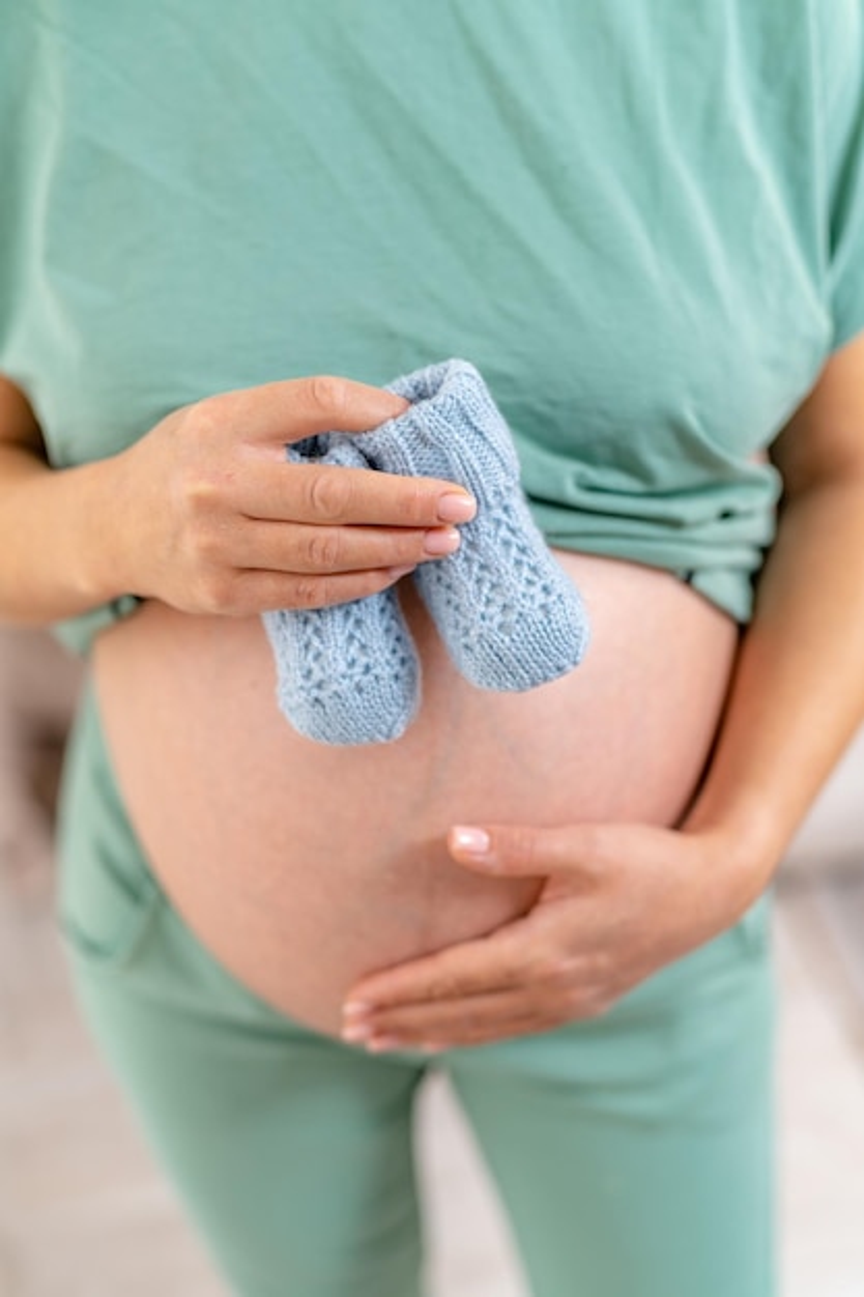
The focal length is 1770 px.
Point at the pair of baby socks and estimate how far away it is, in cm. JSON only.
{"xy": [458, 589], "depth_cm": 71.1}
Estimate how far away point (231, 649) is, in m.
0.80
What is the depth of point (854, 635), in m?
0.84
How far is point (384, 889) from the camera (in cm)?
81.6
